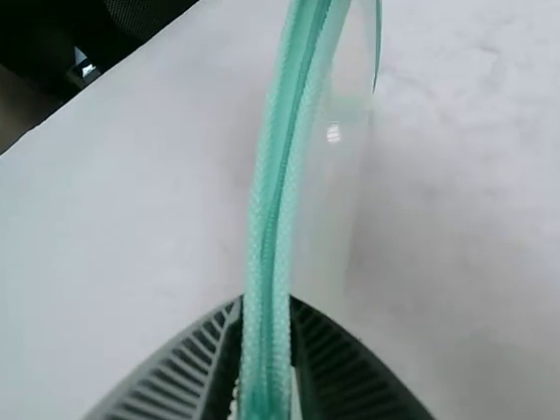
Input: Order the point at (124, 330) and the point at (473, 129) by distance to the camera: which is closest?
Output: The point at (473, 129).
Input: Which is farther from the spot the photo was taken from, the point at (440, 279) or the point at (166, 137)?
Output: The point at (166, 137).
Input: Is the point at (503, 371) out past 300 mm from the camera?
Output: Nope.
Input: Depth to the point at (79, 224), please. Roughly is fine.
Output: 345 mm.
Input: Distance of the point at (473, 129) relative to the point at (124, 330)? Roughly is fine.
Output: 230 mm.
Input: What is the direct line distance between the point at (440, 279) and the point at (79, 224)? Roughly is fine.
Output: 269 mm.
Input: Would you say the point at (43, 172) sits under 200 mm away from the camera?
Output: Nope.
